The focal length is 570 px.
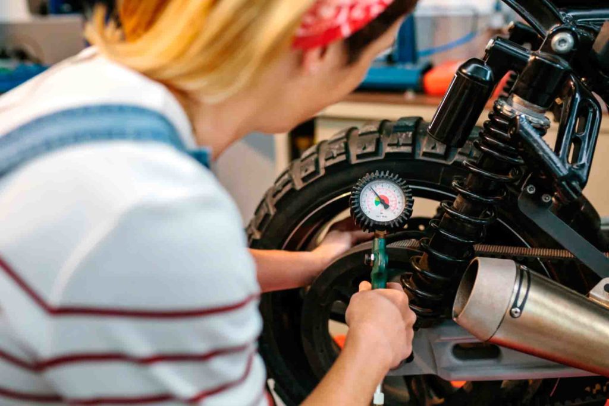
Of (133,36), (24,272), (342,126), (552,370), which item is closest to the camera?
(24,272)

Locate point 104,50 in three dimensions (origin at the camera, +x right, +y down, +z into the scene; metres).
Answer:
(-0.16, -0.12, 0.46)

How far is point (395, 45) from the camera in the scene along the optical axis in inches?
64.7

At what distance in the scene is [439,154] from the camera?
2.44 ft

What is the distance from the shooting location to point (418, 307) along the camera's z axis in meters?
0.72

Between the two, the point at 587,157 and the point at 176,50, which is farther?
the point at 587,157

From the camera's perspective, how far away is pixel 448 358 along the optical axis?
0.75m

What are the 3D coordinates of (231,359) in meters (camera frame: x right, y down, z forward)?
(-0.05, 0.11, 0.40)

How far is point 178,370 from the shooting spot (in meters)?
0.38

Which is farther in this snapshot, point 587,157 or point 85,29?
point 587,157

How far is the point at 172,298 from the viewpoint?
36 cm

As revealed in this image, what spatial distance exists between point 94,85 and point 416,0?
288 mm

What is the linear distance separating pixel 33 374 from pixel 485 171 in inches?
19.0

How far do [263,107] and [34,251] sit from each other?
8.7 inches

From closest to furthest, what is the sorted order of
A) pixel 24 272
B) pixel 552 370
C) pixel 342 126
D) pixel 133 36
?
pixel 24 272 → pixel 133 36 → pixel 552 370 → pixel 342 126

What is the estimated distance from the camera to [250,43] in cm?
41

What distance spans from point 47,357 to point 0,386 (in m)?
0.08

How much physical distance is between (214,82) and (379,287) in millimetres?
351

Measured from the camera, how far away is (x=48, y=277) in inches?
13.9

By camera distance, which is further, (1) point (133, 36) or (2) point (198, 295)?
(1) point (133, 36)

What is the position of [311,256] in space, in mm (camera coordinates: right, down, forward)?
(10, 75, 802)

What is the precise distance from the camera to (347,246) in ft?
2.72

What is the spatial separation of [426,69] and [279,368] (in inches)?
42.1
